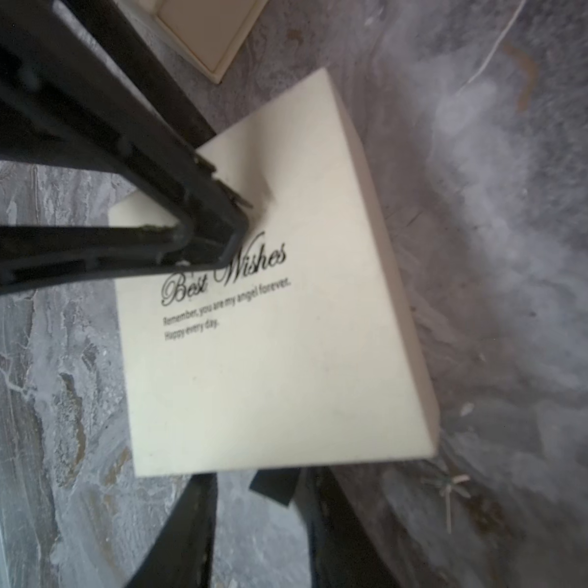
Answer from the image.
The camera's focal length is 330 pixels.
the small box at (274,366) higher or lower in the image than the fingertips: Higher.
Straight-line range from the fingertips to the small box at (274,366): 1.6 inches.
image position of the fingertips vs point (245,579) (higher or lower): Higher.
